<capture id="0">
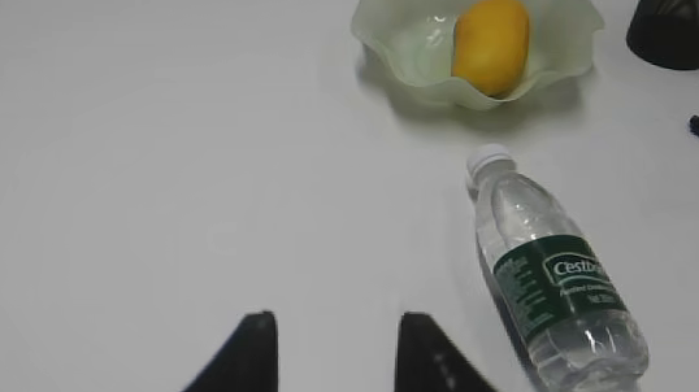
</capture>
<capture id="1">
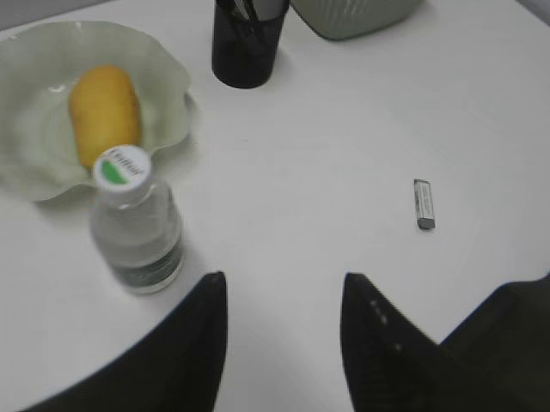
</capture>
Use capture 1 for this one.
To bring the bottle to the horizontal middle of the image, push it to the right.
